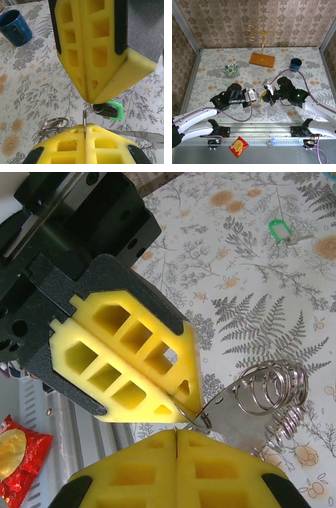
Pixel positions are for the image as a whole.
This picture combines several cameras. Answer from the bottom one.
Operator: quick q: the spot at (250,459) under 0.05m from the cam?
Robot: no
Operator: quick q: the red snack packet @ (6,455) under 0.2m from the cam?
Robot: no
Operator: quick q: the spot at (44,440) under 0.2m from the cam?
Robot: no
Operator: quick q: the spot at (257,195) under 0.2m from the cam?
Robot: no
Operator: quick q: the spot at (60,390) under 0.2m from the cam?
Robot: yes
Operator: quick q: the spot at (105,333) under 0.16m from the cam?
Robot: yes
